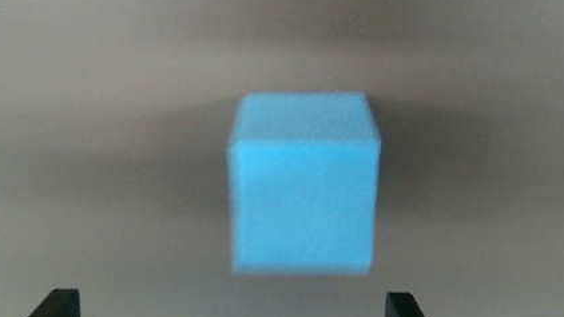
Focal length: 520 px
[request] is the blue block at pixel (304, 150) thinner than 3 cm across
True or false?
[reply] False.
[request] how long the blue block at pixel (304, 150) is? Report lengths in cm. Round it.
[reply] Maybe 8 cm.
